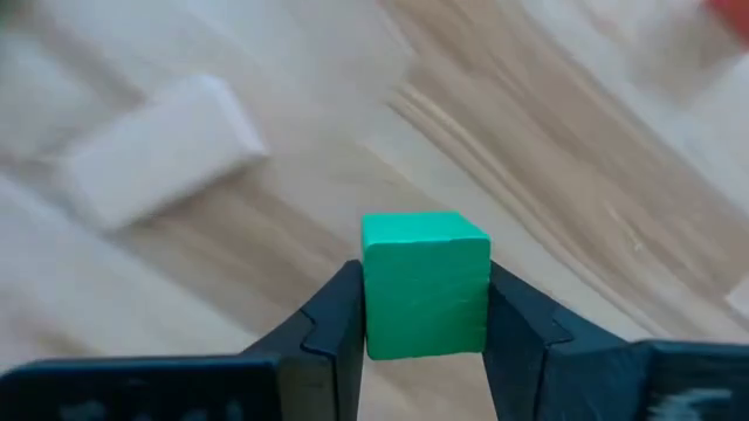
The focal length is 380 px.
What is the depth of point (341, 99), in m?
0.150
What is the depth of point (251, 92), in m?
0.147
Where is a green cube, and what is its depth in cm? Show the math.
Location: (427, 249)
Edge pixels: (365, 287), (489, 283)
Size in pixels = √((489 - 365)² + (287 - 283)²) = 124 px
Actual size ≈ 2.9 cm
Distance = focal length · actual size / size in pixels = 380 · 2.9 / 124 = 8.9 cm
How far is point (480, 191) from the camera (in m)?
0.160
